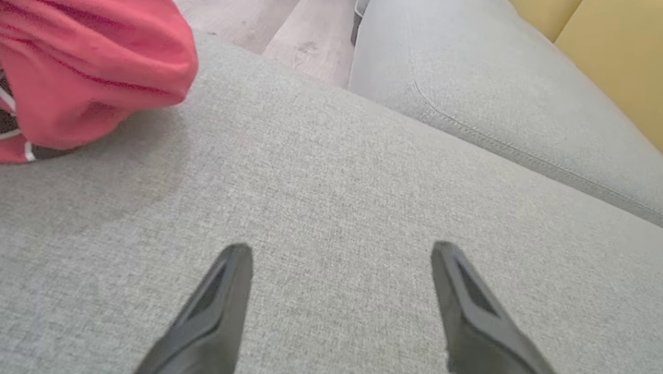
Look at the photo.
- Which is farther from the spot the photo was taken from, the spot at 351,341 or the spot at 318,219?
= spot at 318,219
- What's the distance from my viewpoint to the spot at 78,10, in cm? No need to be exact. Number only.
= 17
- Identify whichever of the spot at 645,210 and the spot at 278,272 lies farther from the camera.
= spot at 645,210
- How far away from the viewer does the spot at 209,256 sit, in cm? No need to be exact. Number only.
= 19
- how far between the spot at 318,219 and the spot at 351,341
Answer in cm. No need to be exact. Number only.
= 7
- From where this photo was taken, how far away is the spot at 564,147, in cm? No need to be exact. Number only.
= 62
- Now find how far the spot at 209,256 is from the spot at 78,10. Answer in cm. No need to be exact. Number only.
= 10
